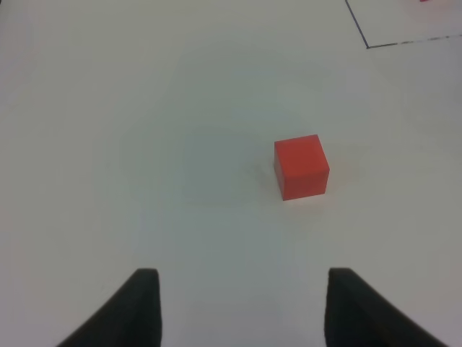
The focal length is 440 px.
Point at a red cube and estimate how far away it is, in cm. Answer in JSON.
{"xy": [301, 166], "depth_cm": 36.3}
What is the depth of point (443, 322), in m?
0.32
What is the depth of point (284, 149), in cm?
37.4
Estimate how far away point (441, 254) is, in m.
0.36
